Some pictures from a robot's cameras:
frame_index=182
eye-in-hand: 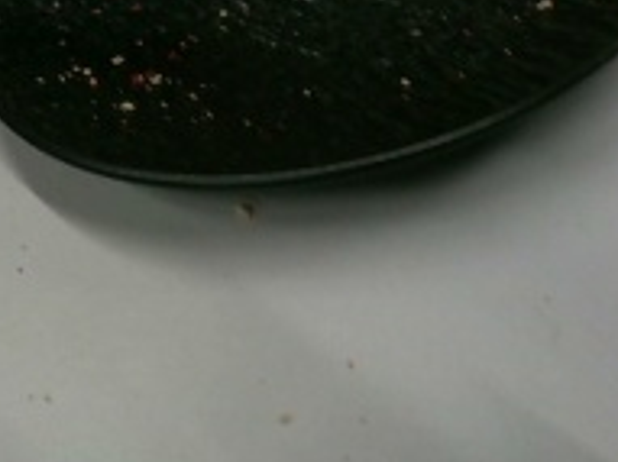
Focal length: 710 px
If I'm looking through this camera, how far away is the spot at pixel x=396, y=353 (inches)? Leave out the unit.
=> 5.7
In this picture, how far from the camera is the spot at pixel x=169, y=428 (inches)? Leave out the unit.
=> 5.6
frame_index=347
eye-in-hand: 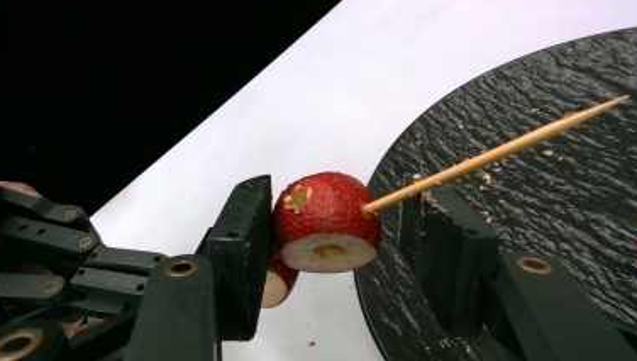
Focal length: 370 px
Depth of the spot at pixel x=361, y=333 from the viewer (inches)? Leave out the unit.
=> 7.0
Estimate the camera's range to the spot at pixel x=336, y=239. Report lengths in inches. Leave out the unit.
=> 3.5
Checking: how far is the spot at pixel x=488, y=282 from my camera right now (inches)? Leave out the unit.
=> 2.8
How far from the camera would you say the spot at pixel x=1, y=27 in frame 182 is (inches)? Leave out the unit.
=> 8.1
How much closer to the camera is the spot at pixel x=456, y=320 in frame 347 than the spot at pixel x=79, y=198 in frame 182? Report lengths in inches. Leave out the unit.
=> 4.4
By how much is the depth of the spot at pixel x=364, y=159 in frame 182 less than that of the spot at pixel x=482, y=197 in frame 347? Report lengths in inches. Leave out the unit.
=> 1.4
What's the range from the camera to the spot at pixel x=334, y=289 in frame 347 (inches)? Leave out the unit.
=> 7.9
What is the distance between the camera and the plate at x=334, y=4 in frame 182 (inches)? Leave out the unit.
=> 8.0
